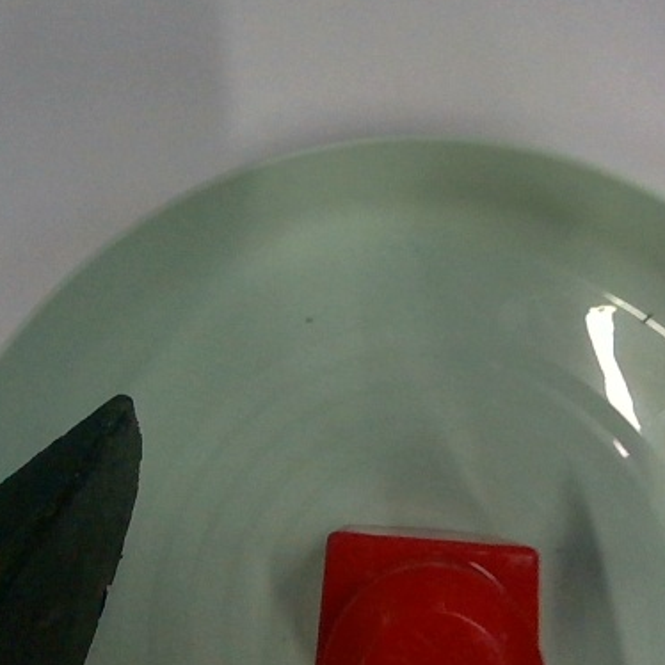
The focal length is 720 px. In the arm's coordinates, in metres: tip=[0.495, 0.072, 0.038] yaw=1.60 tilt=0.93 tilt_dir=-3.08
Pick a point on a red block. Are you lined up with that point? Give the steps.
Red block: pixel (427, 608)
Going straight down, the gripper lands at: (428, 460)
Offset right in the picture ≈ -0.001 m
Offset up in the picture ≈ -0.024 m
Picture right, in the arm's axes = (cos(yaw), sin(yaw)) = (cos(1.60), sin(1.60)) = (-0.029, 1.000)
Picture up, in the arm's axes = (-sin(yaw), cos(yaw)) = (-1.000, -0.029)
Move = offset right × picture right + offset up × picture up = -0.001 × (-0.029, 1.000) + (-0.024) × (-1.000, -0.029) = (0.024, 0.000) m
New position = tip + move = (0.495, 0.072) + (0.024, 0.000) = (0.519, 0.072) m
Distance to move = √(0.024² + 0.000²) = 0.024 m
Lined up (within 0.02 m)? 0.024 ≥ 0.02, so no
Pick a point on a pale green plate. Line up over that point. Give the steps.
Pale green plate: pixel (376, 281)
Going straight down, the gripper lands at: (428, 460)
Offset right in the picture ≈ -0.010 m
Offset up in the picture ≈ 0.036 m
Picture right, in the arm's axes = (cos(yaw), sin(yaw)) = (cos(1.60), sin(1.60)) = (-0.029, 1.000)
Picture up, in the arm's axes = (-sin(yaw), cos(yaw)) = (-1.000, -0.029)
Move = offset right × picture right + offset up × picture up = -0.010 × (-0.029, 1.000) + 0.036 × (-1.000, -0.029) = (-0.036, -0.011) m
New position = tip + move = (0.495, 0.072) + (-0.036, -0.011) = (0.459, 0.061) m
Distance to move = √((-0.036)² + (-0.011)²) = 0.038 m
Lined up to begin with (within 0.02 m)? 0.038 ≥ 0.02, so no
